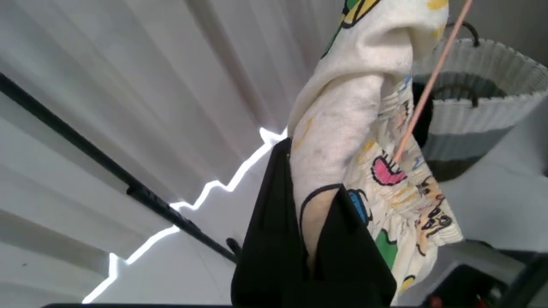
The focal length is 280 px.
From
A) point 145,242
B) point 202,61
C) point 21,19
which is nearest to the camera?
point 21,19

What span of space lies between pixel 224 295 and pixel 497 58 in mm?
1287

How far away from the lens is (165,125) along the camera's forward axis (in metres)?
0.989

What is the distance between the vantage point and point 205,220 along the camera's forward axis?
1325mm

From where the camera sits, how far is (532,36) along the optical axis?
1.271m

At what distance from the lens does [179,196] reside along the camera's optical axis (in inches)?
48.62

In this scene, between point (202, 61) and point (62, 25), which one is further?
point (202, 61)

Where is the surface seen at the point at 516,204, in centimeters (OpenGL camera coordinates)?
(89.3, -17.1, -101.1)

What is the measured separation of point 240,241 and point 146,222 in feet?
1.412

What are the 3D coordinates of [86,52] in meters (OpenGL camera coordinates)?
(-0.493, 0.277, -0.729)

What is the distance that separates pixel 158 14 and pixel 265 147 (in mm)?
820

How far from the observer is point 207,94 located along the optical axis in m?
1.027

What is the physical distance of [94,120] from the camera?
0.840m

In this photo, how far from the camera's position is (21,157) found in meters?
0.793

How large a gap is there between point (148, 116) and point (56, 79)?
0.883 ft

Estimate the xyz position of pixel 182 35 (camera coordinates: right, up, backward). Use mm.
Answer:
(-277, 377, -857)

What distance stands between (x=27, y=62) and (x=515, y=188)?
5.226ft

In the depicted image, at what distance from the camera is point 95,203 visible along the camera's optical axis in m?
1.027

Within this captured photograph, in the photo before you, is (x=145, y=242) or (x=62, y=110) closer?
(x=62, y=110)

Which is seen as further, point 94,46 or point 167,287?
point 167,287

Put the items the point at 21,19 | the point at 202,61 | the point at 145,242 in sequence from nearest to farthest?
1. the point at 21,19
2. the point at 202,61
3. the point at 145,242

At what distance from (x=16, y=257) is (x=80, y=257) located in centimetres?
20.3

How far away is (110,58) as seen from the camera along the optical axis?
76.9 centimetres
